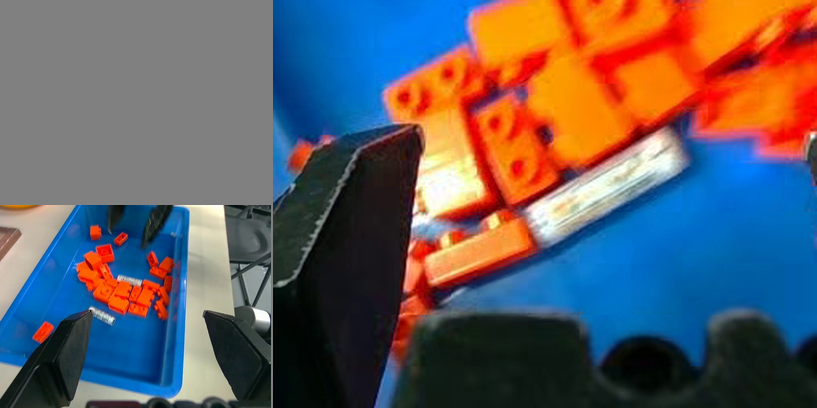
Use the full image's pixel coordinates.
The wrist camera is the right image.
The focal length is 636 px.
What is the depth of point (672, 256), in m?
0.175
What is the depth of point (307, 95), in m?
0.203
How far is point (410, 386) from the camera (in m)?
0.045
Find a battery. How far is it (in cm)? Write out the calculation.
Pixel: (610, 185)
Edges: (532, 230), (683, 145)
Span in pixels = sqrt((683 - 532)^2 + (230 - 145)^2) = 173 px
Physical span: about 4.8 cm
Distance = focal length * physical span / span in pixels = 636 * 4.8 / 173 = 17.6 cm
